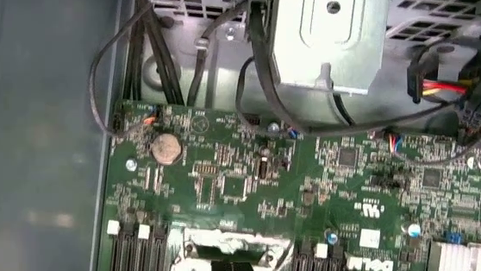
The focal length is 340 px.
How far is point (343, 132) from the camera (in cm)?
22.3
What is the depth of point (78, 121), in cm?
18.9
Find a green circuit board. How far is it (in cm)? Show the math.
Location: (299, 187)
Edge pixels: (106, 183), (430, 242)
Span in the image = √((430 − 106)² + (242 − 183)²) = 329 px
True span ≈ 22.7 cm
Depth = focal length × true span / span in the image = 340 × 22.7 / 329 = 23.5 cm
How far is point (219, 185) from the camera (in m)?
0.235
